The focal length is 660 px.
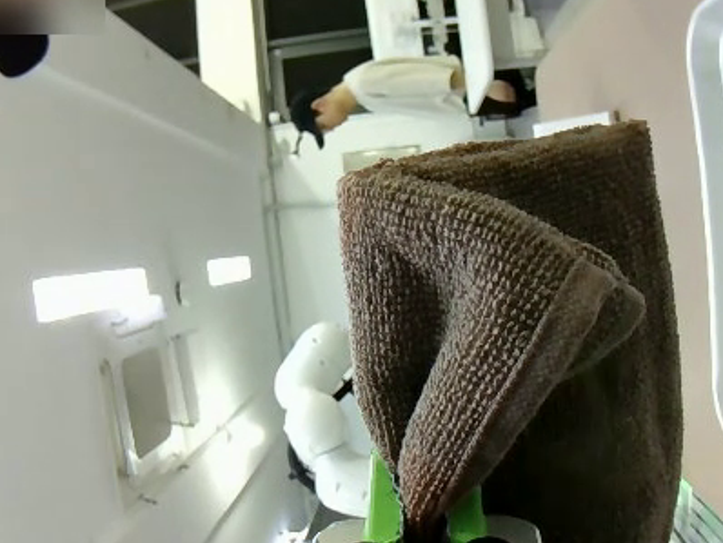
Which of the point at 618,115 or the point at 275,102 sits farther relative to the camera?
the point at 275,102

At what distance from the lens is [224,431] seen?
14.289 feet

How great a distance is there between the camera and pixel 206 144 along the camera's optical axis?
189.25 inches

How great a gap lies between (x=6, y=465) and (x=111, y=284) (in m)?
1.23

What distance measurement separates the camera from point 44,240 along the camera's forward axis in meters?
2.57

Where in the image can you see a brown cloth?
(527, 344)

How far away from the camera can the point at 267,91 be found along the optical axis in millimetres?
6297

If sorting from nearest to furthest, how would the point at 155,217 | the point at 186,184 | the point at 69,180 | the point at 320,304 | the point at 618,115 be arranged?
the point at 618,115
the point at 69,180
the point at 155,217
the point at 186,184
the point at 320,304

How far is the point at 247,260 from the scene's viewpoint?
5.48 m

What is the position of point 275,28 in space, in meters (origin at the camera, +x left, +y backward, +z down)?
(0.878, -6.297, -2.423)

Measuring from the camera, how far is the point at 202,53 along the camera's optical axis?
20.265 ft

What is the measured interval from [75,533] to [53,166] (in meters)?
1.56

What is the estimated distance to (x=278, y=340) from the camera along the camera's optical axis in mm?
6027

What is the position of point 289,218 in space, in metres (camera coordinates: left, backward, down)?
(0.666, -6.118, -0.487)

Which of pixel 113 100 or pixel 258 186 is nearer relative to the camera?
pixel 113 100

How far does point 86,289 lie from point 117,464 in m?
0.82

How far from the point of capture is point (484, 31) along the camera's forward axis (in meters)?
1.92

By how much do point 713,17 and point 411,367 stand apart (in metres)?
0.47
